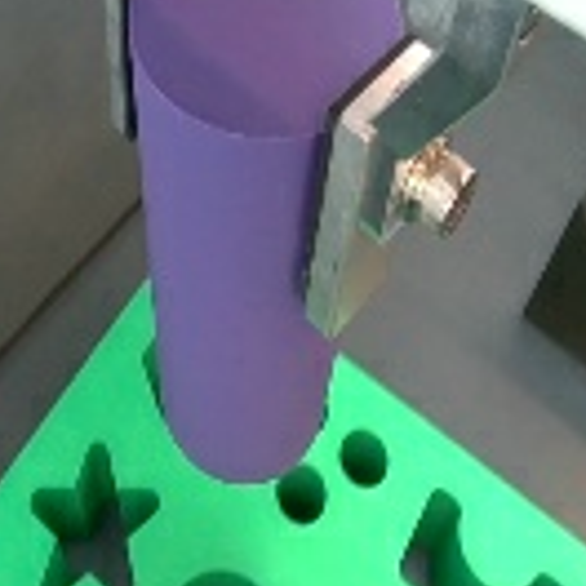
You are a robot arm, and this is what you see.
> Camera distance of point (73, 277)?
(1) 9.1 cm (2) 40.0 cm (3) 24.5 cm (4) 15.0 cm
2
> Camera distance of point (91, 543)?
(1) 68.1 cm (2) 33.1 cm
2
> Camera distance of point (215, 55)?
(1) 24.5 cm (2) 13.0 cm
2
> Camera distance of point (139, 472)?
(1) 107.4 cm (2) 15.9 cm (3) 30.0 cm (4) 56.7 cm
3
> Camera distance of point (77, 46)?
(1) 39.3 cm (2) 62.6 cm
1
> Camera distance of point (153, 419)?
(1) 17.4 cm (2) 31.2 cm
2
